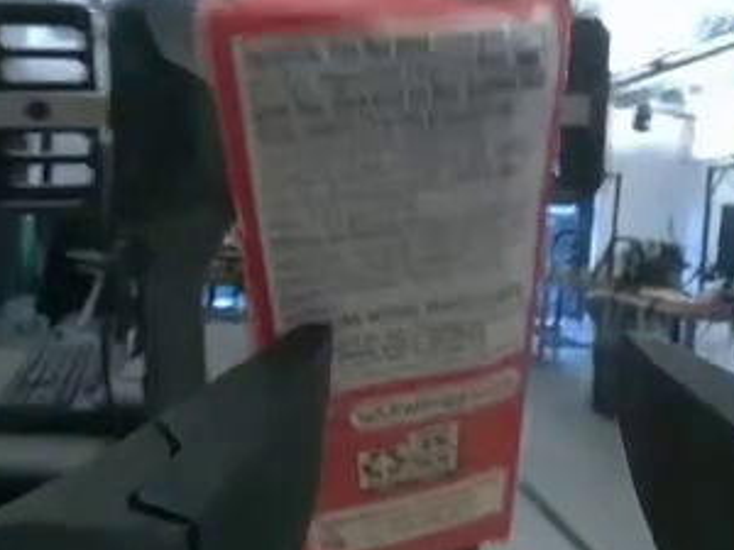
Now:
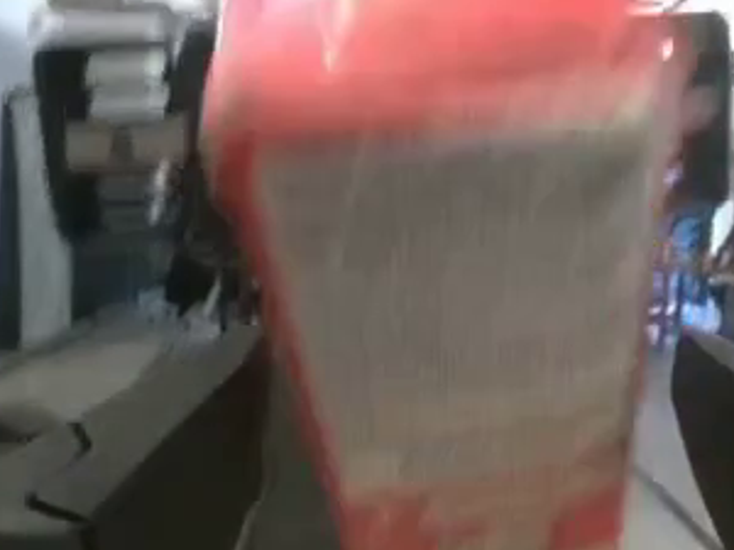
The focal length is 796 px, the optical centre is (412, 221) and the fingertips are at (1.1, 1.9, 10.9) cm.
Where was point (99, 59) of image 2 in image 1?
[9, 27]
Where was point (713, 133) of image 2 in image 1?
[590, 131]
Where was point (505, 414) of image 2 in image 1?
[422, 309]
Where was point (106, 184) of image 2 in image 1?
[14, 147]
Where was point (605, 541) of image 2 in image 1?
[504, 468]
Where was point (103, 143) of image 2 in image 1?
[18, 103]
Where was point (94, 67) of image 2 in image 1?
[5, 33]
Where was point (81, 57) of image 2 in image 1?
out of view
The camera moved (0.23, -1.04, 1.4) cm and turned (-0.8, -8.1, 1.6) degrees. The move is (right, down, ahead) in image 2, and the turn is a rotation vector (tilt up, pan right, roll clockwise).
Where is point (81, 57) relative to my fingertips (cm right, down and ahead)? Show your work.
Same point in image 1: out of view, so can't triangulate
Estimated depth ≈ 20.5 cm
Right of the camera = (x - centre x) · depth / focal length = (81 - 412) · 20.5 / 796 = -8.5 cm
Down from the camera = (y - centre y) · depth / focal length = (57 - 221) · 20.5 / 796 = -4.2 cm
From the fingertips = (right, down, depth) - fingertips = (-8.5, -4.2, 20.5) - (1.1, 1.9, 10.9) = (-9.6, -6.1, 9.6) cm
Is that point where the fingertips would close? no
